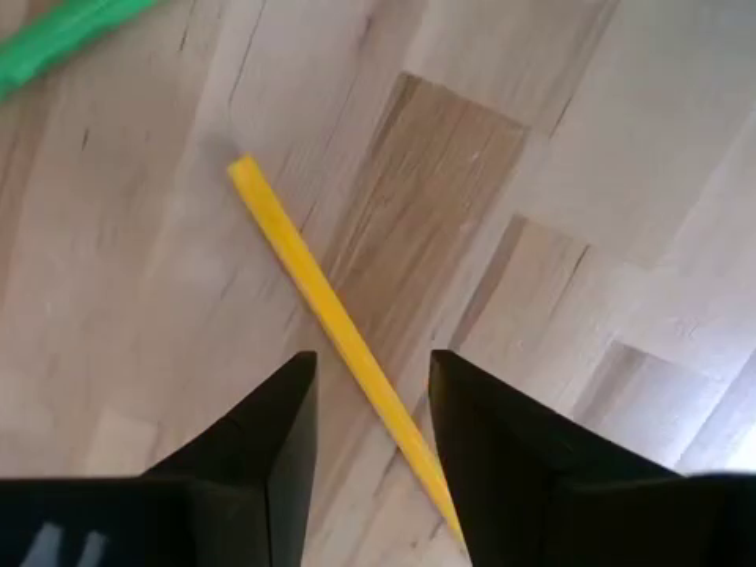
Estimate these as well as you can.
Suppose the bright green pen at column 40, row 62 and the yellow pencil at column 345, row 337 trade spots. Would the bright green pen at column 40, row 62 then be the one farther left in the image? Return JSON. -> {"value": "no"}
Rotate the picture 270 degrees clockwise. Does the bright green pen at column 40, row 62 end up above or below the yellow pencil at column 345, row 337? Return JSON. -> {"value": "below"}
